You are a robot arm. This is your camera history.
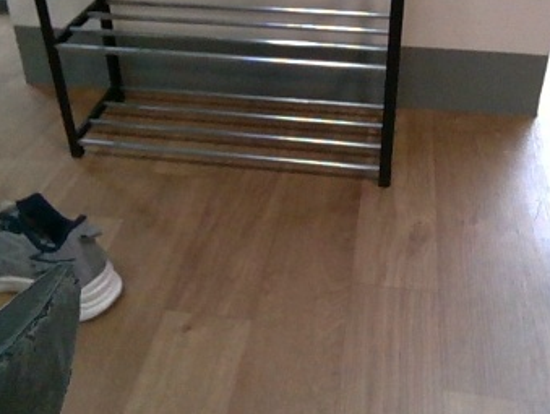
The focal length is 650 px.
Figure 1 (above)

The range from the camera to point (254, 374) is 71.1 cm.
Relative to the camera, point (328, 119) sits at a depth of 112.5 cm.
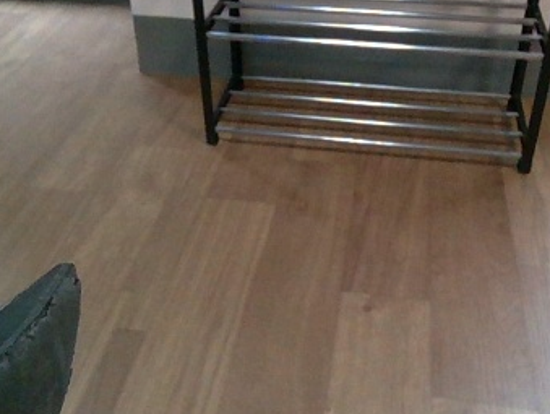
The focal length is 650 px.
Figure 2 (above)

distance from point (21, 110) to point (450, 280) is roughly 81.0 cm
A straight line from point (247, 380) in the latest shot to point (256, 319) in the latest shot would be 8.3 cm long.
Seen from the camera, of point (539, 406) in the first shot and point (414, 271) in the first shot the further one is point (414, 271) in the first shot.
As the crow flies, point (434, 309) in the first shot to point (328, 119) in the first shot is 45.7 cm.
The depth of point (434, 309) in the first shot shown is 77.1 cm.
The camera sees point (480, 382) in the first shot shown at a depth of 69.3 cm.
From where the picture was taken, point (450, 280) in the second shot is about 80.1 cm away.
